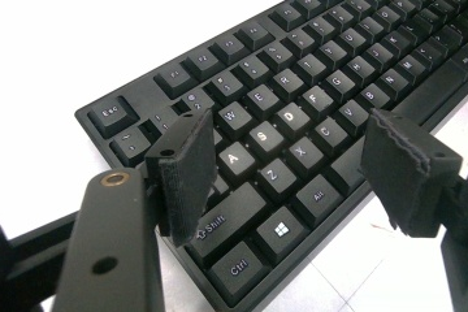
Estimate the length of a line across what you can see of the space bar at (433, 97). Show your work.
Real size: about 1.7 cm
Edges: (421, 85), (441, 105)
Size in pixels = sqrt((441 - 421)^2 + (105 - 85)^2) = 28 px
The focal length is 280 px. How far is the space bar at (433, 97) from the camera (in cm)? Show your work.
Depth = focal length * real size / size in pixels = 280 * 1.7 / 28 = 17.0 cm
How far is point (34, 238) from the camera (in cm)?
6.6
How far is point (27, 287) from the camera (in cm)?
6.1
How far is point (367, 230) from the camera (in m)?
0.14
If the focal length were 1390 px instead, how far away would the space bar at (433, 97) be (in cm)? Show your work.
Depth = focal length * real size / size in pixels = 1390 * 1.7 / 28 = 84.4 cm
